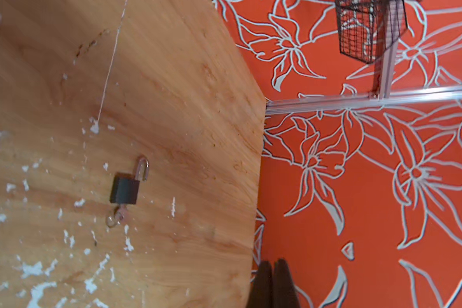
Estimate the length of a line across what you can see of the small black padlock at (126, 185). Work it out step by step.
Real size ≈ 6.5 cm
Edges: (118, 203), (141, 155)
Size in pixels = √((141 - 118)² + (203 - 155)²) = 53 px
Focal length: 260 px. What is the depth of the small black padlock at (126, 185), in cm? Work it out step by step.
Distance = focal length · real size / size in pixels = 260 · 6.5 / 53 = 31.9 cm
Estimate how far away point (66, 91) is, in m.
0.270
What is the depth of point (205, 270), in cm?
49.2
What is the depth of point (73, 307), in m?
0.263
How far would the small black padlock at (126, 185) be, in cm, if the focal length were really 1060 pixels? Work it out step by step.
Distance = focal length · real size / size in pixels = 1060 · 6.5 / 53 = 130.0 cm
